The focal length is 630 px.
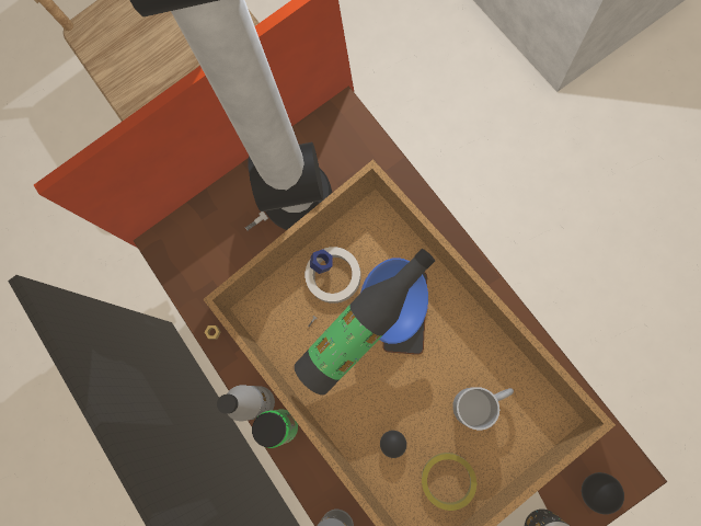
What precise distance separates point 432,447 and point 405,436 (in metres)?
0.050

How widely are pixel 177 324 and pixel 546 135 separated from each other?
4.196ft

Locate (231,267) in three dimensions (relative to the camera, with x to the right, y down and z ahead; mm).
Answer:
(-240, 10, 1266)

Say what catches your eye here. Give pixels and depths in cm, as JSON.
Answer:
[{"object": "bottle", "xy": [358, 328], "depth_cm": 103.7}, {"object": "ball", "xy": [393, 444], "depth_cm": 112.2}, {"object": "nut", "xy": [324, 256], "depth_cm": 121.3}]

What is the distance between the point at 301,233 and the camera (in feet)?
3.870

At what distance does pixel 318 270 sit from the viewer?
3.928ft

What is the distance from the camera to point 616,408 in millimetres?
1802

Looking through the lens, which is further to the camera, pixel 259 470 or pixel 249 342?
pixel 259 470

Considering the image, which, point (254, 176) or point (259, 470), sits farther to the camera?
point (259, 470)

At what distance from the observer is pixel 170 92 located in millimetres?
987

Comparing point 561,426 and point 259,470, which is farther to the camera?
point 259,470

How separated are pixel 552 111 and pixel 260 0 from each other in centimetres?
104.2

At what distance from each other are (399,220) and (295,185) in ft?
0.805

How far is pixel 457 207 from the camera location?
195.6 centimetres

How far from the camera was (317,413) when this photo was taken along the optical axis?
46.88 inches

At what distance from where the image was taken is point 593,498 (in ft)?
3.519

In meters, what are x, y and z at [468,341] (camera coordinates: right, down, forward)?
(0.218, 0.146, 1.194)

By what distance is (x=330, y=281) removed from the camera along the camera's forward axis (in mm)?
1240
